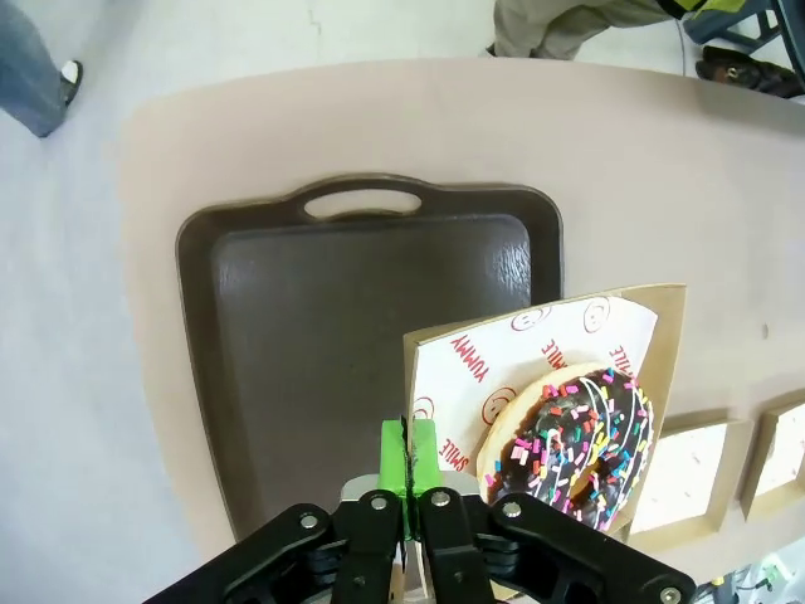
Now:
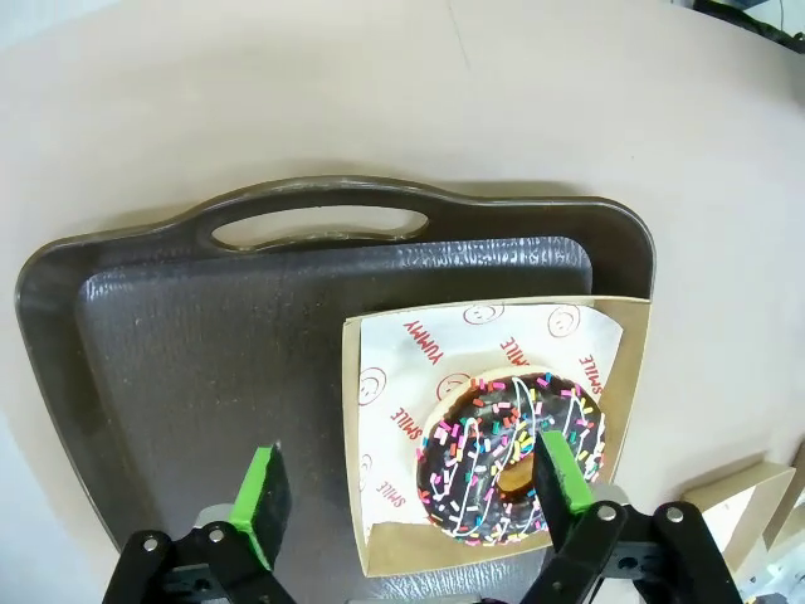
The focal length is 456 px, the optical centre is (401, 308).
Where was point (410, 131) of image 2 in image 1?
[413, 155]
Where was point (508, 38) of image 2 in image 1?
[468, 99]
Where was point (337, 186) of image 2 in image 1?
[370, 178]
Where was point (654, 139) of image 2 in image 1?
[568, 151]
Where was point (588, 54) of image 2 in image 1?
[518, 103]
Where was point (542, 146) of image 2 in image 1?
[491, 160]
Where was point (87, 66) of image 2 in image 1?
[228, 112]
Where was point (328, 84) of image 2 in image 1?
[368, 130]
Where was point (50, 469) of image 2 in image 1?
[163, 375]
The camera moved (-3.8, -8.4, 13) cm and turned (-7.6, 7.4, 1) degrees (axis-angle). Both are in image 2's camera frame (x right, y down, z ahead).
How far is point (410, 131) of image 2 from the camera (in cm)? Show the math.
In image 1: (413, 155)
Lens distortion: too large to triangulate
Depth ~ 17.8 cm
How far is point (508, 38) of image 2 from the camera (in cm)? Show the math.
In image 1: (468, 99)
Lens distortion: too large to triangulate
Depth ~ 16.8 cm
